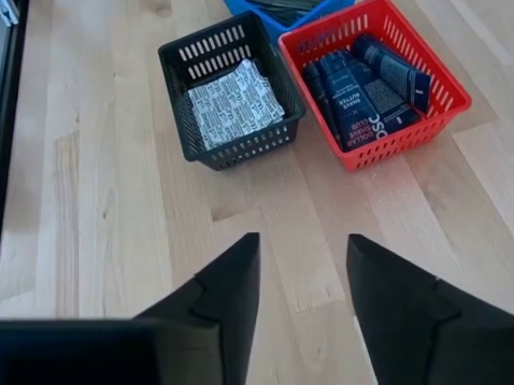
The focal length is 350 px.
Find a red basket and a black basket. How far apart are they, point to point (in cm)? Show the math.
Red basket: pixel (373, 17), depth ≈ 34.4 cm
Black basket: pixel (201, 56), depth ≈ 38.4 cm
Gap in the image plane ≈ 18.1 cm
Depth gap = 38.4 − 34.4 = 4.0 cm
Total distance = √(gap in the image plane² + depth gap²) = √(18.1² + 4.0²) = 18.5 cm
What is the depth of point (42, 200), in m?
0.38
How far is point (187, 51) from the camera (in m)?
0.38
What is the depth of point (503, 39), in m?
0.35
